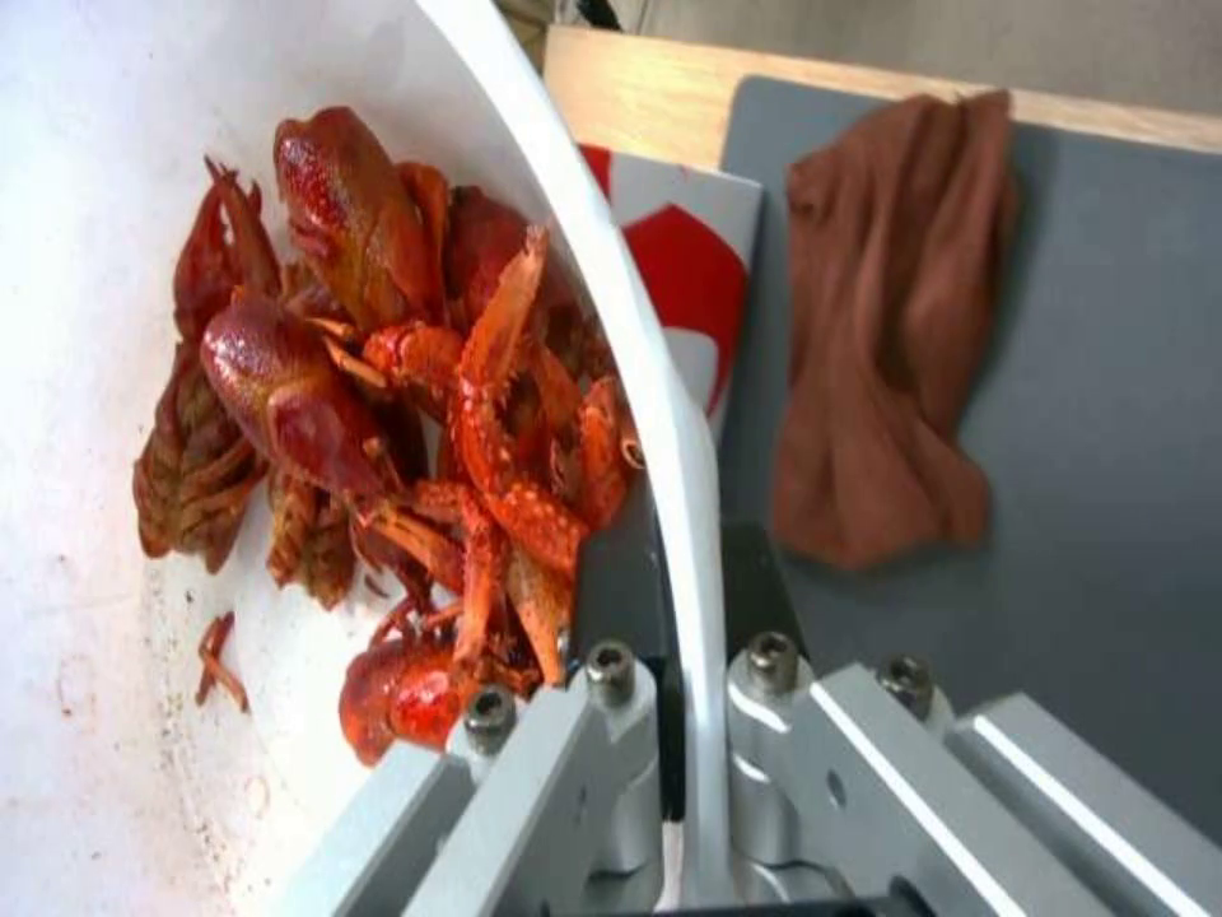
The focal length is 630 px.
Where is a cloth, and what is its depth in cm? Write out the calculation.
Position in the image: (905, 208)
Endpoints: (793, 324), (989, 333)
Size in pixels = √((989 − 793)² + (333 − 324)²) = 196 px
Real size ≈ 10.8 cm
Depth = focal length × real size ÷ size in pixels = 630 × 10.8 ÷ 196 = 34.7 cm
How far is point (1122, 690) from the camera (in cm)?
30.7
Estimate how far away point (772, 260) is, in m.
0.442
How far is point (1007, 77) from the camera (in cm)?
100.8
